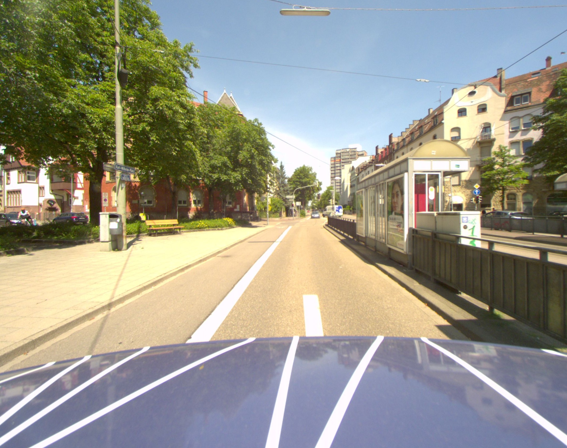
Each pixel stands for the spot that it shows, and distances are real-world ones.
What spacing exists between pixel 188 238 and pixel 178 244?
2388mm

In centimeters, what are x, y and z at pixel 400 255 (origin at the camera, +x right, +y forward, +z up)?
(284, 591, -75)

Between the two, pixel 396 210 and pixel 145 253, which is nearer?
pixel 396 210

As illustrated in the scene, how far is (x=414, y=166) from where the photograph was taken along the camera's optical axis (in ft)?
17.8

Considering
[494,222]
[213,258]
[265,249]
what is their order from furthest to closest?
[494,222], [265,249], [213,258]

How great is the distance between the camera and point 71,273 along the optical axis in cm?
657

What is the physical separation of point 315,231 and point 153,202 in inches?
951

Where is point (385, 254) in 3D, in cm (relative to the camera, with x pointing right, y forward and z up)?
(299, 712, -89)

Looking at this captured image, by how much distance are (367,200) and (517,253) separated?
5794 mm

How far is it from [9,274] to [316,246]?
952 centimetres

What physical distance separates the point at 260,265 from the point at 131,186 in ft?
99.5

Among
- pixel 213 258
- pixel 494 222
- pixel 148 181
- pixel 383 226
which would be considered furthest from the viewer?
pixel 148 181

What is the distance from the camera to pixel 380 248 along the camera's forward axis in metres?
7.65

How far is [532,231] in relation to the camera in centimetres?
1242

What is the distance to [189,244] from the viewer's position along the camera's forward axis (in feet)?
38.8

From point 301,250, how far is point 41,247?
10.7 metres

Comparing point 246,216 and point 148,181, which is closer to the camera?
point 148,181

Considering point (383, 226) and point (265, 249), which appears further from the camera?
point (265, 249)

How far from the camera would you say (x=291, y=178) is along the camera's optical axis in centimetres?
7040

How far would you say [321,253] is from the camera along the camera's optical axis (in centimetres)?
952

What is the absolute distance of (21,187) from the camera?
43.4 m

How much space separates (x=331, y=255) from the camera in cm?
899

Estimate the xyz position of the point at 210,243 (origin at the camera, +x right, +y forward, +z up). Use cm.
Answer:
(-353, 1253, -92)
